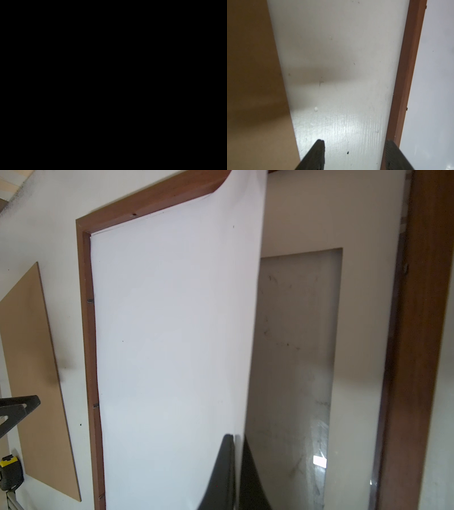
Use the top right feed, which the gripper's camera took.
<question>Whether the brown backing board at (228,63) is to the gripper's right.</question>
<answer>No</answer>
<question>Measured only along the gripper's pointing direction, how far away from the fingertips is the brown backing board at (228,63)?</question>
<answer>Still 0.8 inches.</answer>
